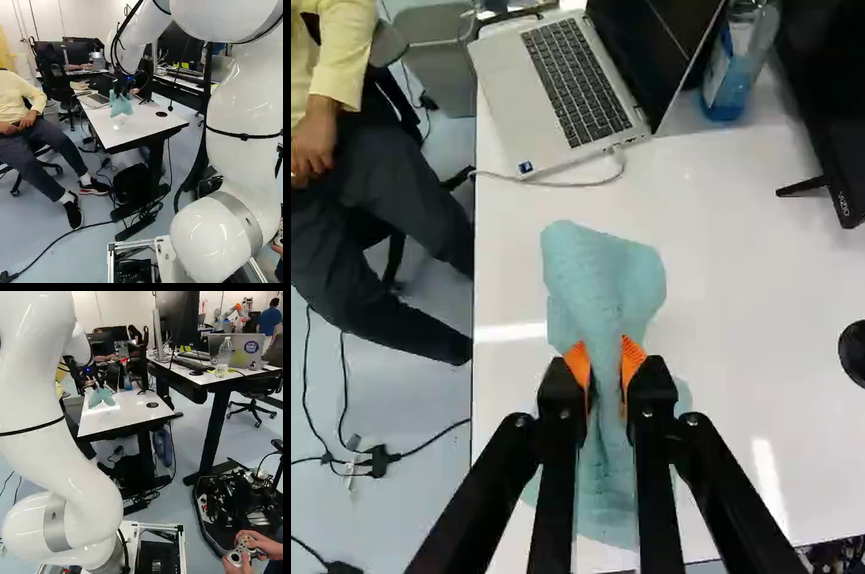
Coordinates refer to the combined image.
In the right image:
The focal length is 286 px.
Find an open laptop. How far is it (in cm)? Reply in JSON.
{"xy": [574, 85], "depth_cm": 46.8}
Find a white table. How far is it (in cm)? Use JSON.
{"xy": [766, 276], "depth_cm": 38.3}
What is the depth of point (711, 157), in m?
0.44
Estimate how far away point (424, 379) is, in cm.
112.5
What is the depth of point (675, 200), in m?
0.42
